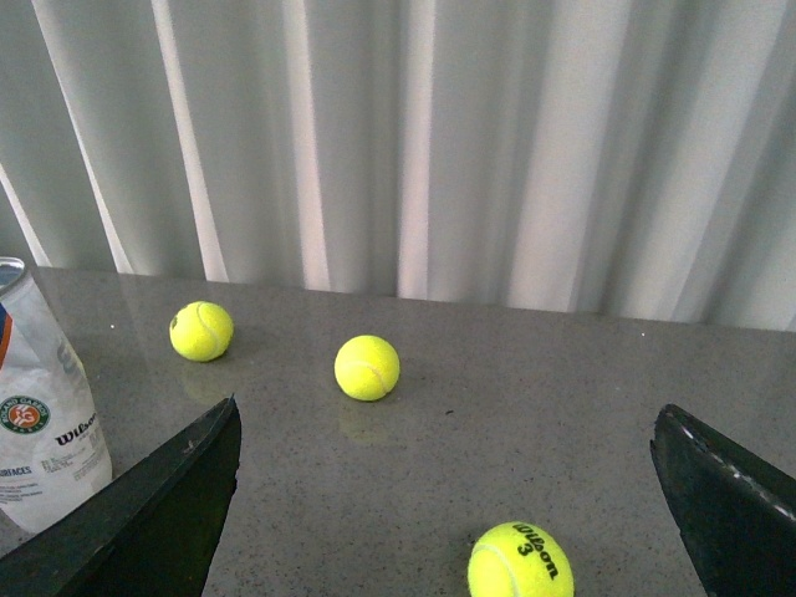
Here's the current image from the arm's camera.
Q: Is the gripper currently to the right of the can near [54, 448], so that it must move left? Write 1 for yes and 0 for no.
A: 1
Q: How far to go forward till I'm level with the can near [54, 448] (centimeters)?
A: About 16.2cm, forward only.
